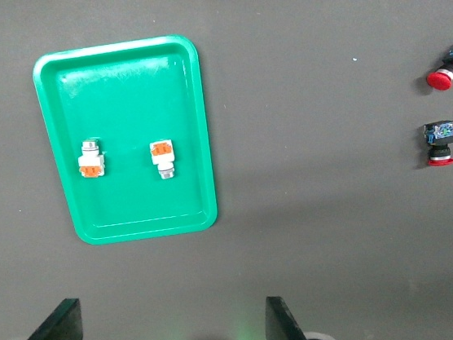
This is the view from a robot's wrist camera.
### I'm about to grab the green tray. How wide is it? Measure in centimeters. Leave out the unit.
26.4

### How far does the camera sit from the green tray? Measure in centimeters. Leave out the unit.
53.6

